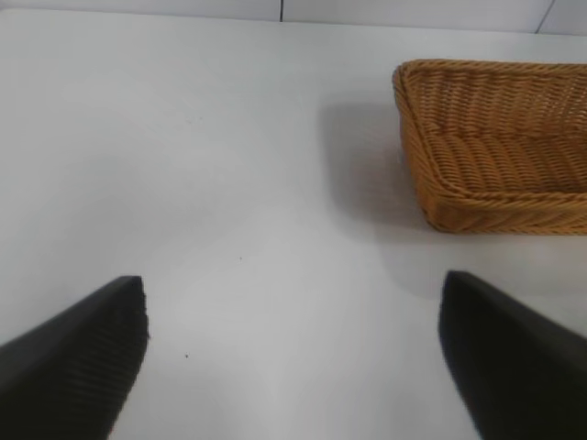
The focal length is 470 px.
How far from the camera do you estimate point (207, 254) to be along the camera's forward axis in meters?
0.429

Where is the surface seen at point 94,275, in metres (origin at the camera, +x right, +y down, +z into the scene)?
(-0.174, 0.058, 0.406)

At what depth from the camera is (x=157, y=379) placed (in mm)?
357

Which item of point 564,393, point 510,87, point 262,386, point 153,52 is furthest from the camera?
point 153,52

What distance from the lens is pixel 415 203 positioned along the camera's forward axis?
1.607ft

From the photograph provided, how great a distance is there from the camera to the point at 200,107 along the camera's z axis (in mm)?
550

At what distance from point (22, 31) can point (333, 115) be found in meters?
0.411

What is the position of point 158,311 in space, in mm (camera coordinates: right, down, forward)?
(-116, 86, 390)

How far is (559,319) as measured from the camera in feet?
1.373

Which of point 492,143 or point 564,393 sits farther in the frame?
point 492,143

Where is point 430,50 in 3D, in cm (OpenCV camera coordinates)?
(18.5, -22.0, 66.8)

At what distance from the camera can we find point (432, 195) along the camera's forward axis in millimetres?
409

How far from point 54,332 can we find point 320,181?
1.368 feet

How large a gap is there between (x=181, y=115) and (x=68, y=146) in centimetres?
12.2

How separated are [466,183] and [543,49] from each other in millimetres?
348

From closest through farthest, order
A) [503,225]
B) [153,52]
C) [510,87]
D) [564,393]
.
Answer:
[564,393] < [503,225] < [510,87] < [153,52]

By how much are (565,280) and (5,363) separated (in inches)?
18.68

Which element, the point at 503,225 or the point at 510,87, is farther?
the point at 510,87

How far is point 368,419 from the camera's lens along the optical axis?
35.2cm

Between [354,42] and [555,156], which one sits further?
[354,42]

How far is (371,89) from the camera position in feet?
1.974

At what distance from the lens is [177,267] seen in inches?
16.46

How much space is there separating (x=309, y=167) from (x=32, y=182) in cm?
27.3
